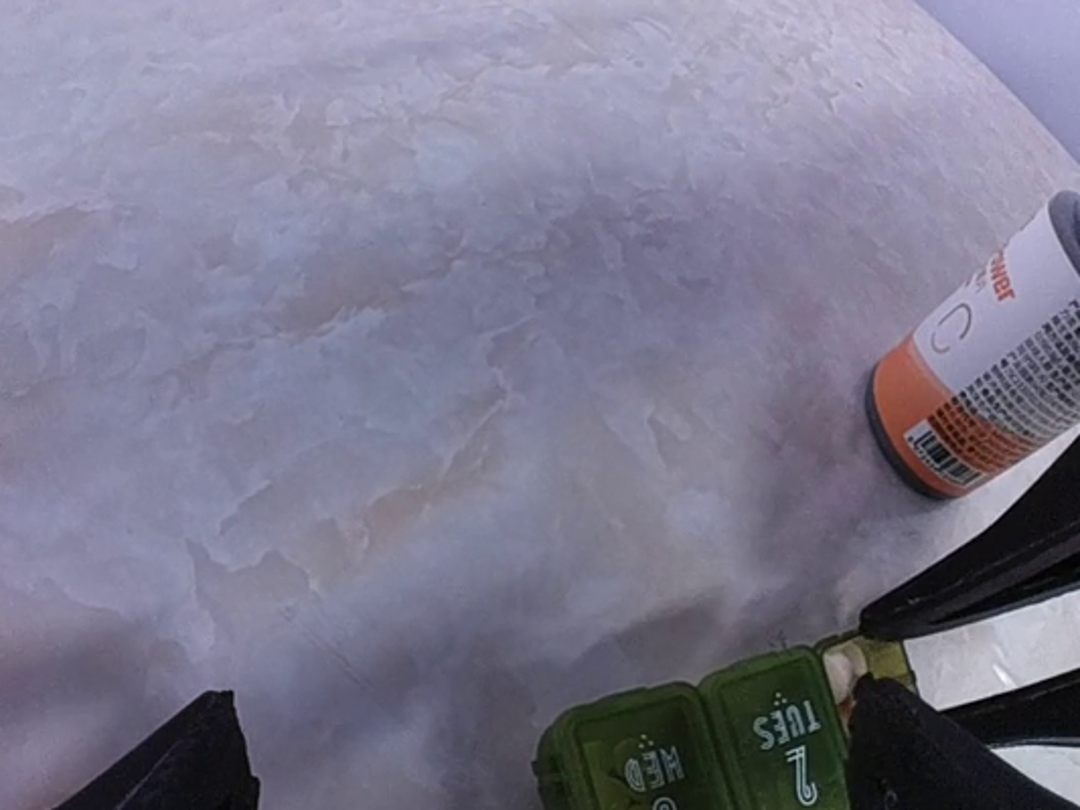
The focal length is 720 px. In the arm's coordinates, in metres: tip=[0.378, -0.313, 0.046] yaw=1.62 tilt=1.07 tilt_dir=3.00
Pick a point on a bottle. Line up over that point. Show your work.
Bottle: at (1052, 327)
Where the gripper would land: (484, 750)
Gap right in the picture ≈ 0.120 m
Gap up in the picture ≈ 0.078 m
Picture right, in the arm's axes = (cos(yaw), sin(yaw)) = (cos(1.62), sin(1.62)) = (-0.049, 0.999)
Picture up, in the arm's axes = (-sin(yaw), cos(yaw)) = (-0.999, -0.049)
Move = gap right * picture right + gap up * picture up = 0.120 * (-0.049, 0.999) + 0.078 * (-0.999, -0.049) = (-0.084, 0.116) m
New position = tip + move = (0.378, -0.313) + (-0.084, 0.116) = (0.294, -0.197) m
Distance to move = sqrt((-0.084)^2 + 0.116^2) = 0.143 m
Already lined up (within 0.02 m)? 0.143 >= 0.02, so no
